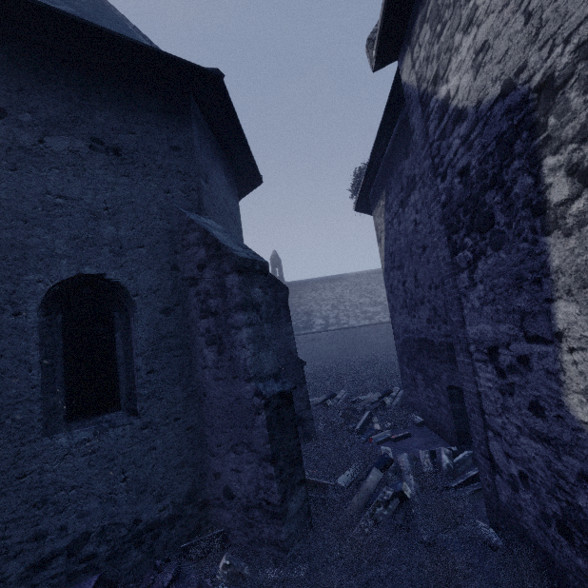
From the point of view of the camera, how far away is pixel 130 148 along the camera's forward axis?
4.61 metres

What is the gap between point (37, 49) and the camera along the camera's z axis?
13.7 feet

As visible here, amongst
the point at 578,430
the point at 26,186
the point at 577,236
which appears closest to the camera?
the point at 577,236

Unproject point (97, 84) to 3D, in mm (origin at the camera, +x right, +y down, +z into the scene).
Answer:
(-2878, -3073, 4516)

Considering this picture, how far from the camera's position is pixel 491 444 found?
3541 millimetres

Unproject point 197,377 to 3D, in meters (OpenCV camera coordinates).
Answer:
(-1.42, 1.23, 4.48)

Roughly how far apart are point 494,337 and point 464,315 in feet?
1.97

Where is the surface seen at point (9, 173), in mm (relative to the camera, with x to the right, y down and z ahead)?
(-3465, -1462, 3744)

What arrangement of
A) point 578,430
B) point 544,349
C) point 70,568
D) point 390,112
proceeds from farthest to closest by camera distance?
1. point 390,112
2. point 70,568
3. point 544,349
4. point 578,430

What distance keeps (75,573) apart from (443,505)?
454 cm

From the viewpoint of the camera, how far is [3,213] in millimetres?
3643

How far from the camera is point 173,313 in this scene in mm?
4514

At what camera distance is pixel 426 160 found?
4205 millimetres

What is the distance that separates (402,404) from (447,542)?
24.1ft

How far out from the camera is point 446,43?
3.30m

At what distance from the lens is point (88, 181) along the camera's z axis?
4215 mm

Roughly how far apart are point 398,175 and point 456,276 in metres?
4.47

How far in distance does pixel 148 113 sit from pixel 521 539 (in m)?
7.41

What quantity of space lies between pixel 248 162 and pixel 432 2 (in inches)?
191

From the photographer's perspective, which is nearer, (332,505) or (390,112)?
(332,505)

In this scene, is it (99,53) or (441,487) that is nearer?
(99,53)

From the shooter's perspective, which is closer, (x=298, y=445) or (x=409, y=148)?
(x=298, y=445)

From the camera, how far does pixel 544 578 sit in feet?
9.11
